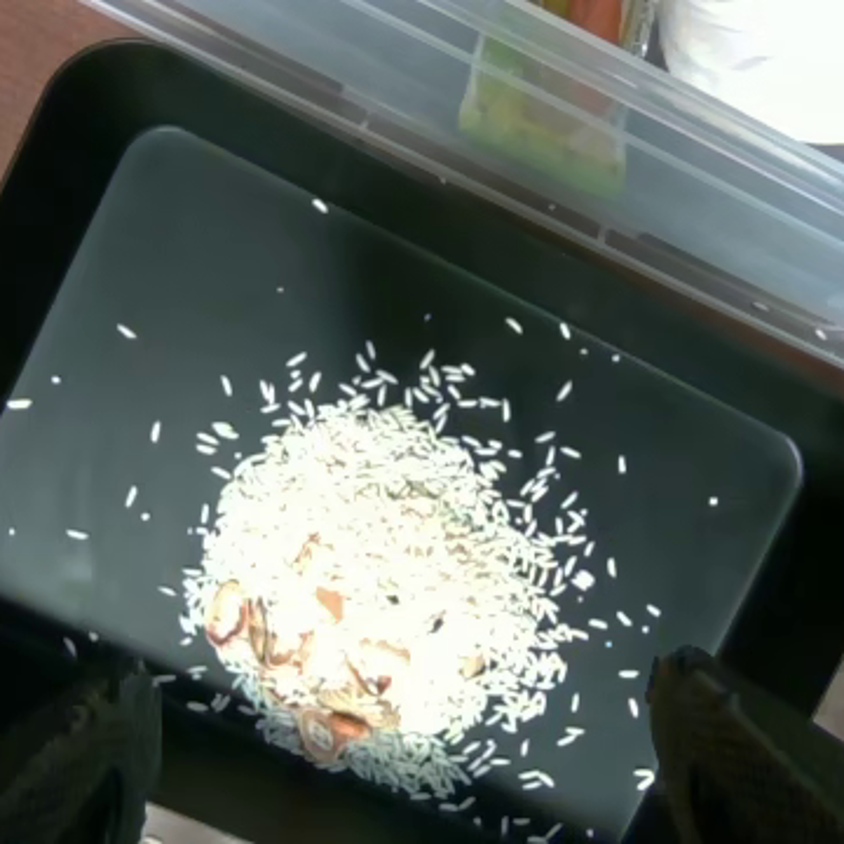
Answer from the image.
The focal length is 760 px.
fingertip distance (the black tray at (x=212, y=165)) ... 18.8 centimeters.
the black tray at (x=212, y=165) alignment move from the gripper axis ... Left 5.7 centimeters and up 4.0 centimeters.
